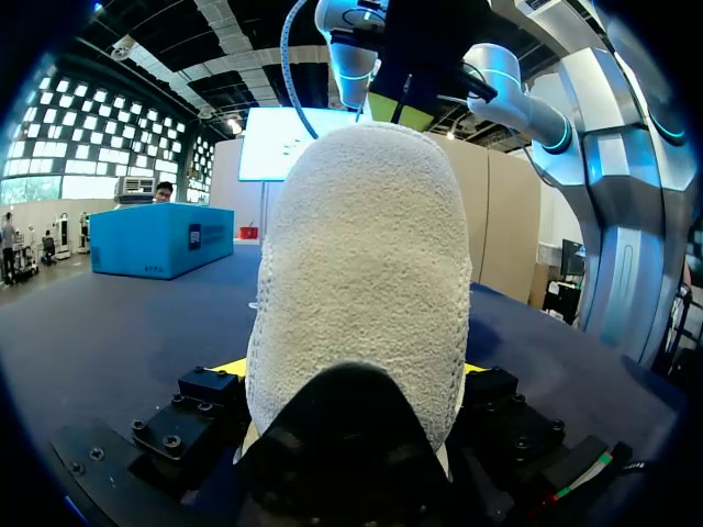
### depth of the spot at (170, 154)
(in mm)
Depth: 4214 mm.

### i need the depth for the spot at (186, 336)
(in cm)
Maybe 17.2 cm.

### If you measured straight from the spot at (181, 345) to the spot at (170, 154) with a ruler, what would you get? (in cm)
roughly 686.2 cm

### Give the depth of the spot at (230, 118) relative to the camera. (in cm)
Approximately 448.8 cm.

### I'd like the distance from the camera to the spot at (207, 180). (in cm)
Close to 504.4 cm.

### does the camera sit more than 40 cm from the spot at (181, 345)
no

